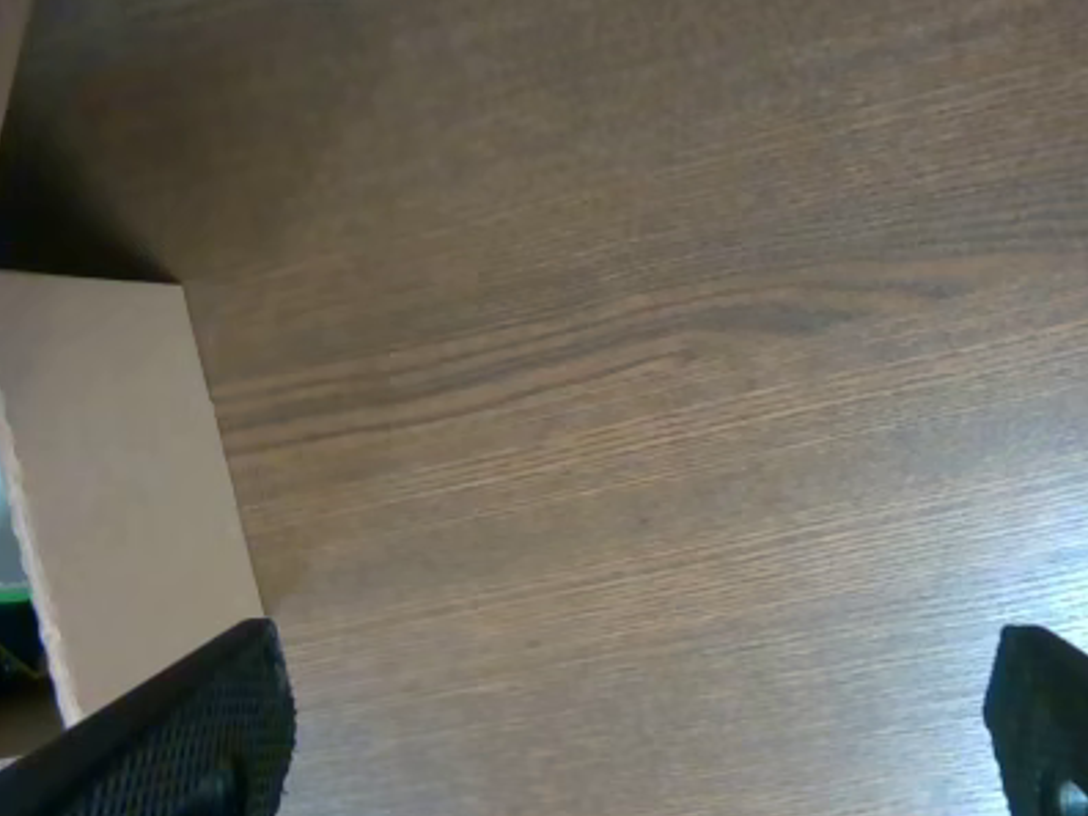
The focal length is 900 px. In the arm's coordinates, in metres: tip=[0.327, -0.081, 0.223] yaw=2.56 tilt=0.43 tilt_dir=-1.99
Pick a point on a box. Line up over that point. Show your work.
Box: at (119, 394)
Spot straight below the gripper: (693, 429)
Offset right in the picture ≈ -0.189 m
Offset up in the picture ≈ 0.014 m
Picture right, in the arm's axes = (cos(yaw), sin(yaw)) = (cos(2.56), sin(2.56)) = (-0.836, 0.549)
Picture up, in the arm's axes = (-sin(yaw), cos(yaw)) = (-0.549, -0.836)
Move = offset right · picture right + offset up · picture up = -0.189 · (-0.836, 0.549) + 0.014 · (-0.549, -0.836) = (0.150, -0.115) m
Goal = tip + move = (0.327, -0.081) + (0.150, -0.115) = (0.477, -0.196) m
Length of the move = √(0.150² + (-0.115)²) = 0.189 m
Lined up to begin with (within 0.02 m)? 0.189 ≥ 0.02, so no
